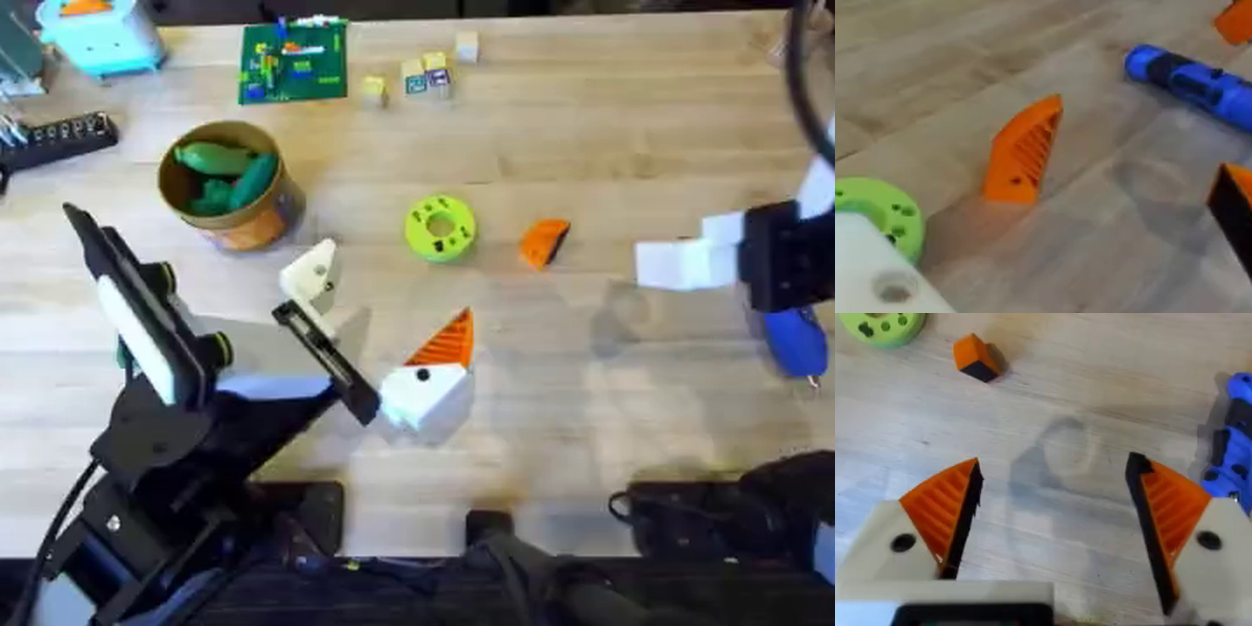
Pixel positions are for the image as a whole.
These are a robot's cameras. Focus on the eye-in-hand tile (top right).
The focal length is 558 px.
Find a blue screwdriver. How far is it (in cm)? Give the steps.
Position in the image: (1236, 103)
Opposite edges: (1224, 122), (1240, 79)
Span in pixels = √((1240 − 1224)² + (122 − 79)²) = 46 px
True span ≈ 4.4 cm
Distance = focal length × true span ÷ span in pixels = 558 × 4.4 ÷ 46 = 53.4 cm
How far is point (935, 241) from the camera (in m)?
0.375
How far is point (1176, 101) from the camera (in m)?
0.572
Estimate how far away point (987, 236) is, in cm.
38.5
